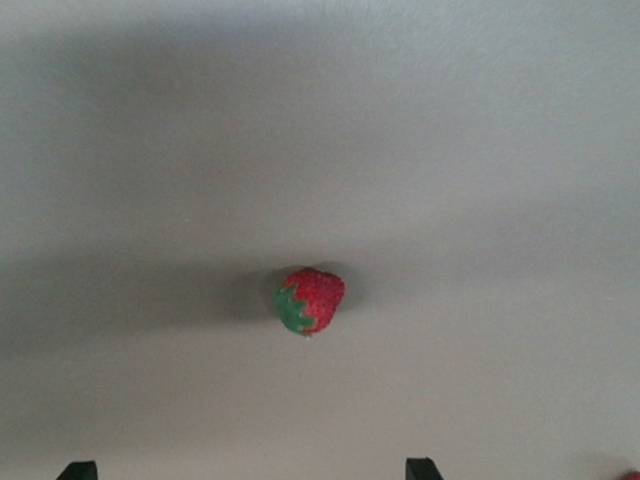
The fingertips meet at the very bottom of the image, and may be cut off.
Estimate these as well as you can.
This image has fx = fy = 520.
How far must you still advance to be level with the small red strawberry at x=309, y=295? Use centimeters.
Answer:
9.8 cm
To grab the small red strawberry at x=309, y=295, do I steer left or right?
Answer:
right
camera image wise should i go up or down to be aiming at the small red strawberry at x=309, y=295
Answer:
up
